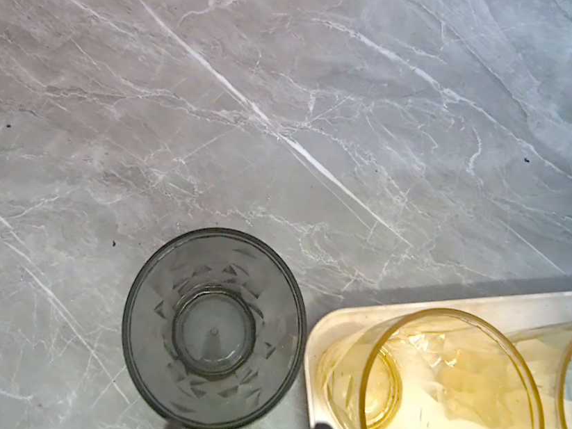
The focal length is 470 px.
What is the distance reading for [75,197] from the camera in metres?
0.351

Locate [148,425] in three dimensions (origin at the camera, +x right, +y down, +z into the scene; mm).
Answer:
(-97, 136, 325)

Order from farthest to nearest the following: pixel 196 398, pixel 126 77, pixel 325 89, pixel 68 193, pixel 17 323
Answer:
1. pixel 325 89
2. pixel 126 77
3. pixel 68 193
4. pixel 17 323
5. pixel 196 398

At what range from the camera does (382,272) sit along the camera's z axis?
1.232 feet

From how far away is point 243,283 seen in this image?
226mm

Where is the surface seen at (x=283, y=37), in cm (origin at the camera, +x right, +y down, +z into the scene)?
(-0.4, -14.9, 41.1)

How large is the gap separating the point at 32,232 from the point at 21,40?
157 mm

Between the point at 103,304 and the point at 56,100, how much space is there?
0.530 ft

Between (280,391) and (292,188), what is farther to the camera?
(292,188)

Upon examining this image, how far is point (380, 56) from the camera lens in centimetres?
42.1

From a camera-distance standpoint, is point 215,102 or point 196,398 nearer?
point 196,398

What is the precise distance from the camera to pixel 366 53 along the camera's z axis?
42.0cm

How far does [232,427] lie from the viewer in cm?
20.6

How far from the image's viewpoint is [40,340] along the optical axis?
32.6cm

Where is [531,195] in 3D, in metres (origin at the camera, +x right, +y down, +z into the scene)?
(0.204, -0.016, 0.411)

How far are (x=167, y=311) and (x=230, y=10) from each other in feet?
0.942

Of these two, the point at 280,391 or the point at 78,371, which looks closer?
the point at 280,391

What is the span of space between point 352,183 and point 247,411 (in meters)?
0.219

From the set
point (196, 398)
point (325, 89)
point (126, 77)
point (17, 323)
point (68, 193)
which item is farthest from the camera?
point (325, 89)

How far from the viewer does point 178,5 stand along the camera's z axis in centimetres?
40.3

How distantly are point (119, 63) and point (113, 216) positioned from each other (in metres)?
0.125

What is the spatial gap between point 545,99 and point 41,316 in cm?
45.5

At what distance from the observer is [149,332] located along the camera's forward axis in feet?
0.693
